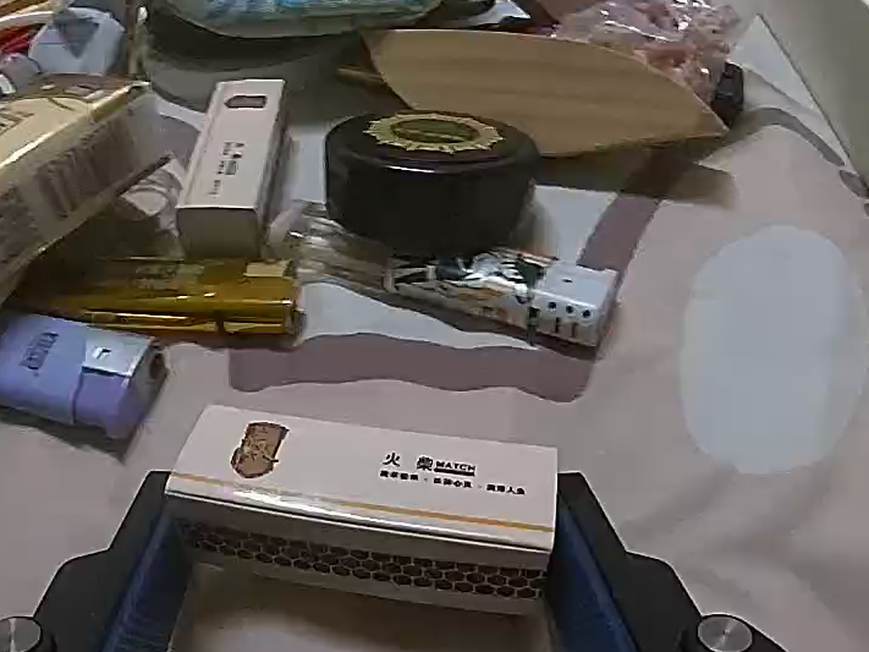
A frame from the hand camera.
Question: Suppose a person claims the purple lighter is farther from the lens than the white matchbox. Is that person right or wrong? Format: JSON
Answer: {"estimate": "right"}

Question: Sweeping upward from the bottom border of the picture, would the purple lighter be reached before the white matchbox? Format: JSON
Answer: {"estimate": "no"}

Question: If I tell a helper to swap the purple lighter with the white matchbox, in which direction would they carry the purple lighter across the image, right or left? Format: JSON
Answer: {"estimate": "right"}

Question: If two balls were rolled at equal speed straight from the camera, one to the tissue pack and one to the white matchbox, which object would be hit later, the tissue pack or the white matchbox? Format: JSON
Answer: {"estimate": "the tissue pack"}

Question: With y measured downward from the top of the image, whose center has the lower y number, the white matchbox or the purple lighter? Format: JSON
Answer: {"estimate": "the purple lighter"}

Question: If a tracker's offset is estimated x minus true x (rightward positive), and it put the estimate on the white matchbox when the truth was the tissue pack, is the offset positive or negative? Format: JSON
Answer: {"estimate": "positive"}

